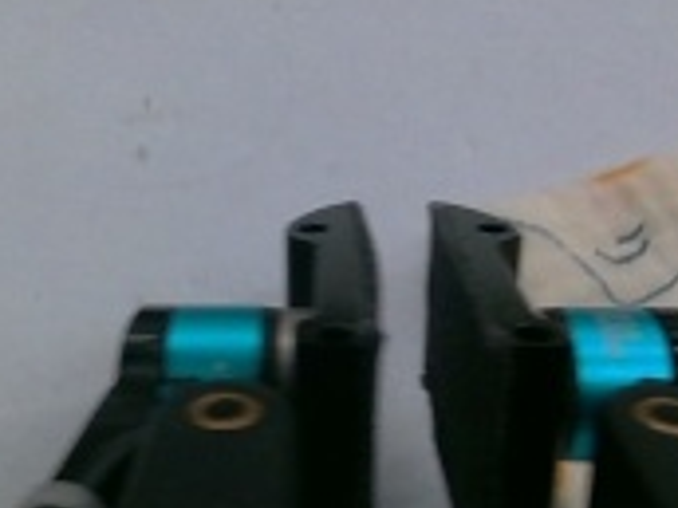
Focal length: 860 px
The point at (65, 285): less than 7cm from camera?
No

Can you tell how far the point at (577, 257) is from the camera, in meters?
0.141m from the camera.

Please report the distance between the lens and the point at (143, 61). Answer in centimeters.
The point at (143, 61) sits about 16.0cm away.

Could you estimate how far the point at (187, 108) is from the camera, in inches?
Approximately 6.0in.

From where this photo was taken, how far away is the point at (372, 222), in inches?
The depth is 5.6in.

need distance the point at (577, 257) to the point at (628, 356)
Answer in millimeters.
About 63mm, straight-line.

